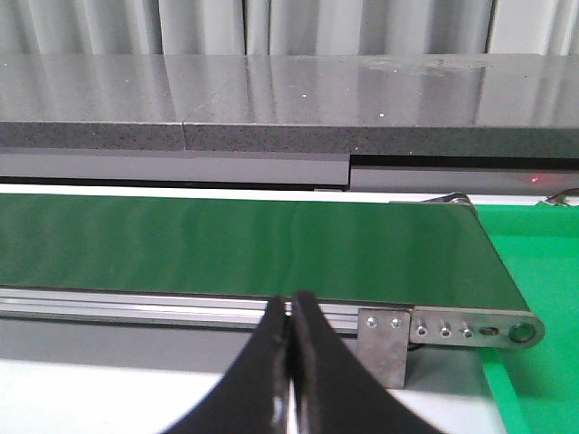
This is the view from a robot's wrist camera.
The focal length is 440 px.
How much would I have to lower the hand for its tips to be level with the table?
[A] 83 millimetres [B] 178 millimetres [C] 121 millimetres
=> [B] 178 millimetres
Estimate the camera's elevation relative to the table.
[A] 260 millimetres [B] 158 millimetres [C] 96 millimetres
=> [A] 260 millimetres
